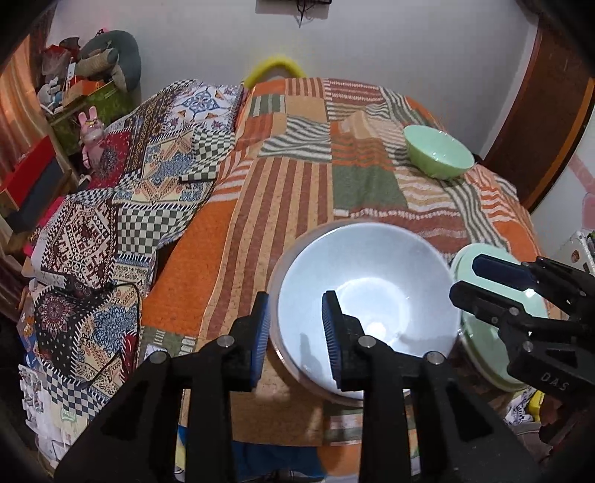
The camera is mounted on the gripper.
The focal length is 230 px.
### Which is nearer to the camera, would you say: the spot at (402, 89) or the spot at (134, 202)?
The spot at (134, 202).

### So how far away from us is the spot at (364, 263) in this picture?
7.8 inches.

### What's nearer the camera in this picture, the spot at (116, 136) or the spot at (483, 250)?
The spot at (483, 250).

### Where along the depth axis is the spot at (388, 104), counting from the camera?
22.5 inches.

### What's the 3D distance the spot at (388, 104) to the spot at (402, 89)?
41.7 inches.

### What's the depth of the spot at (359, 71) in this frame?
45.0 inches.

